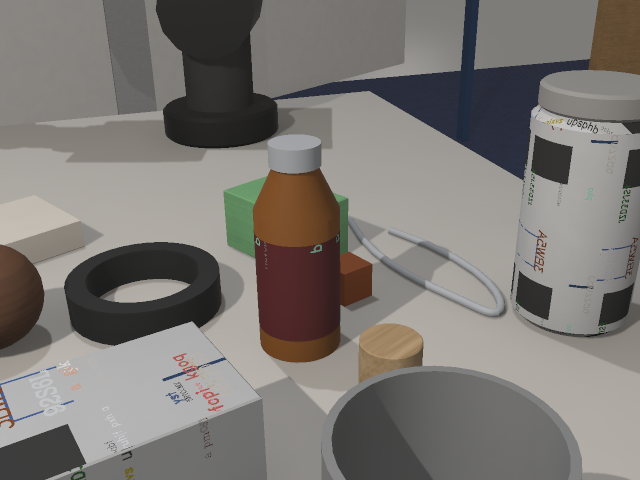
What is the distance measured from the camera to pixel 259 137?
82.2cm

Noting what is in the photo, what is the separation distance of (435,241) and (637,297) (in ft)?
0.52

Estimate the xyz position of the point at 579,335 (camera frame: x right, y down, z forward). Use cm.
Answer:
(16.2, 6.0, 44.4)

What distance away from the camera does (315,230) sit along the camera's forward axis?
0.39 metres

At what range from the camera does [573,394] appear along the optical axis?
396 millimetres

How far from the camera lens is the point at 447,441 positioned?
0.24 meters

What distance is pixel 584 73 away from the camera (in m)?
0.43

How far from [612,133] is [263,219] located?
0.643 ft

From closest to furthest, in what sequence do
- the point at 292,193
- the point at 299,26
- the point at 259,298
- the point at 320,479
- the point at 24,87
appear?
the point at 320,479, the point at 292,193, the point at 259,298, the point at 24,87, the point at 299,26

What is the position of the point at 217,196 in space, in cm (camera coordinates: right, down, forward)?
(-9.7, -4.1, 67.5)

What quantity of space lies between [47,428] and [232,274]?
266 mm

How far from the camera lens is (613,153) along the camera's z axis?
0.39 metres

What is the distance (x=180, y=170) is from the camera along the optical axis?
2.440 feet

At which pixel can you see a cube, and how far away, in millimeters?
[354, 279], 483 millimeters

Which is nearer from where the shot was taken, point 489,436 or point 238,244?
point 489,436

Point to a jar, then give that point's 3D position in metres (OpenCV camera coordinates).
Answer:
(580, 204), at (0.149, -0.020, 0.407)

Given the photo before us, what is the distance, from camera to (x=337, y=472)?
0.626ft

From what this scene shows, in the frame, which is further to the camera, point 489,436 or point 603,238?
point 603,238

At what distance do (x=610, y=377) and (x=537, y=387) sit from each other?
45 millimetres
